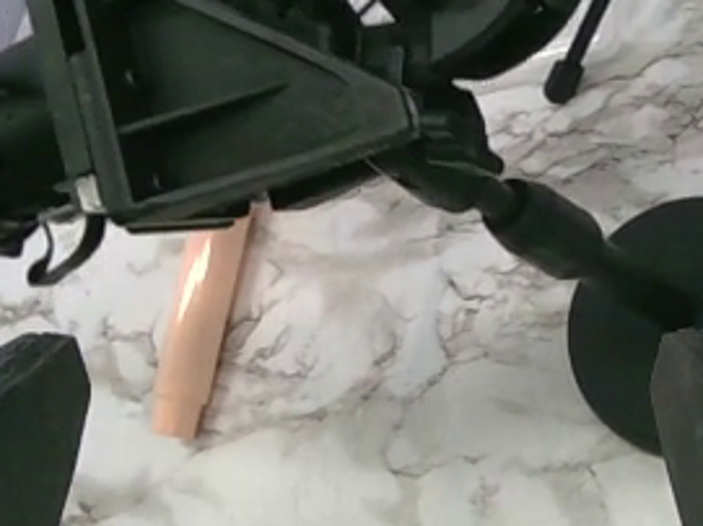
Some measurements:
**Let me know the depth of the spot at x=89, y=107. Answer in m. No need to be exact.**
approximately 0.28 metres

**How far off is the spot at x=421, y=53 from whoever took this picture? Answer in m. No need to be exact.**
approximately 0.25 metres

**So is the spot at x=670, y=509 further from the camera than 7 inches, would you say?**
yes

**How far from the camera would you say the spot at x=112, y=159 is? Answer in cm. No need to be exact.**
approximately 28 centimetres

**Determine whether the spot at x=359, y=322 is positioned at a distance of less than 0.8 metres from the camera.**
yes

